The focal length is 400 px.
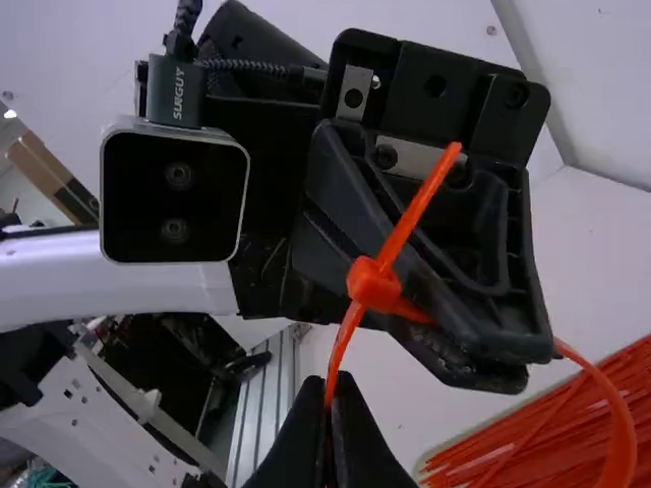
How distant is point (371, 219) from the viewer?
3.51 inches

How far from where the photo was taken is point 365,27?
0.665 meters

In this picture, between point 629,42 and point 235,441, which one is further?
point 235,441

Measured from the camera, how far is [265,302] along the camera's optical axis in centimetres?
23.2

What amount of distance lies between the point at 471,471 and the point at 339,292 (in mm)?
439

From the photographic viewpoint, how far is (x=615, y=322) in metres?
0.477

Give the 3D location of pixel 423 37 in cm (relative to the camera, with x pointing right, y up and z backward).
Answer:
(16.6, 36.3, -67.8)

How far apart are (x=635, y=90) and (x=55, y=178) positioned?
2.886 meters

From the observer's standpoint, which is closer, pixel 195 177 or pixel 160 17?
pixel 195 177

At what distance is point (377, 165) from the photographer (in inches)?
4.58

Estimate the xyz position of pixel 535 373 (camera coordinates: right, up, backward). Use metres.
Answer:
(0.257, -0.154, -0.487)

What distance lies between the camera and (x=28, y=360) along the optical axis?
290 mm

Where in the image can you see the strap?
[344, 345]

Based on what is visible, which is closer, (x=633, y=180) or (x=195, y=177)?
(x=195, y=177)

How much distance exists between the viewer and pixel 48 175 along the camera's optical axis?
246.9 centimetres

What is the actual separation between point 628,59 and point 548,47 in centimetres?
15.6

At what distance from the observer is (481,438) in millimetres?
461

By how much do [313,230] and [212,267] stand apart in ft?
0.421
